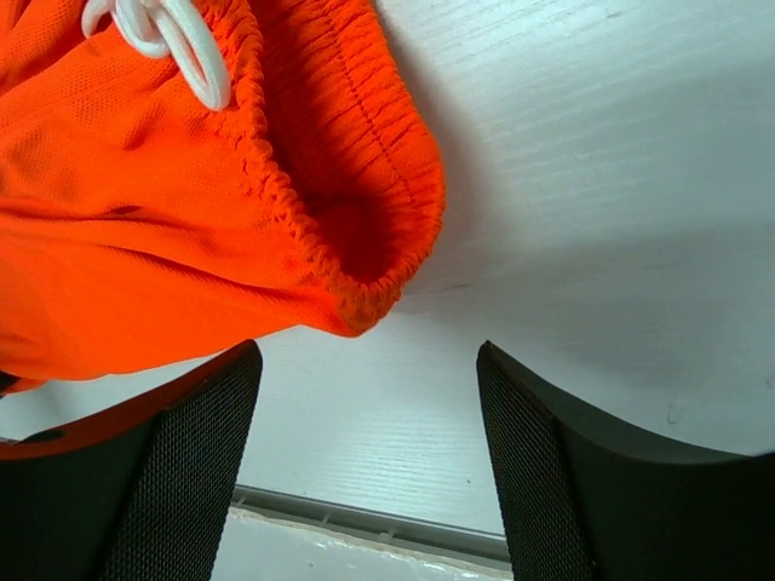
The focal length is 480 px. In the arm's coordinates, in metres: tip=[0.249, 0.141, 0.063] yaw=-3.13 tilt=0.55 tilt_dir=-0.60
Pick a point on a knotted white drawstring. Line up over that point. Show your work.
Knotted white drawstring: pixel (162, 29)
Where the gripper would land: (432, 273)
Error right in the picture ≈ -0.079 m
Error up in the picture ≈ 0.085 m
Picture right, in the arm's axes = (cos(yaw), sin(yaw)) = (cos(-3.13), sin(-3.13)) = (-1.000, -0.012)
Picture up, in the arm's axes = (-sin(yaw), cos(yaw)) = (0.012, -1.000)
Move = error right × picture right + error up × picture up = -0.079 × (-1.000, -0.012) + 0.085 × (0.012, -1.000) = (0.080, -0.084) m
Target = tip + move = (0.249, 0.141) + (0.080, -0.084) = (0.329, 0.057) m
Length of the move = √(0.080² + (-0.084)²) = 0.116 m
Already lined up (within 0.02 m)? 0.116 ≥ 0.02, so no
